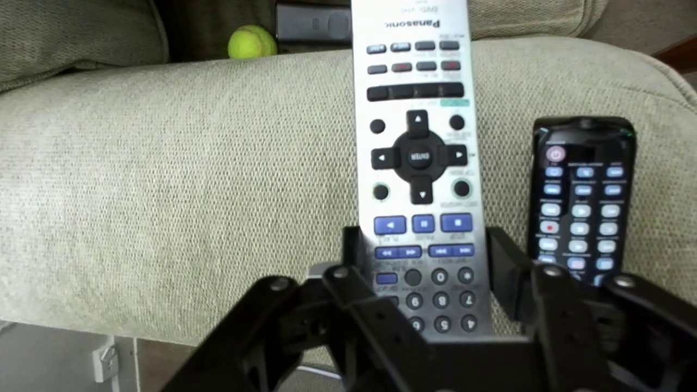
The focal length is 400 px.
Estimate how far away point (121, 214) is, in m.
0.311
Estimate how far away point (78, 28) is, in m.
0.413
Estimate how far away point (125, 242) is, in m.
0.312
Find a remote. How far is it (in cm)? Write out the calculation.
Location: (417, 150)
Edge pixels: (357, 174), (479, 164)
Apparent size = sqrt((479 - 357)^2 + (174 - 164)^2) = 122 px
Physical size: about 5.2 cm
Distance from the camera = focal length * physical size / apparent size = 400 * 5.2 / 122 = 17.0 cm
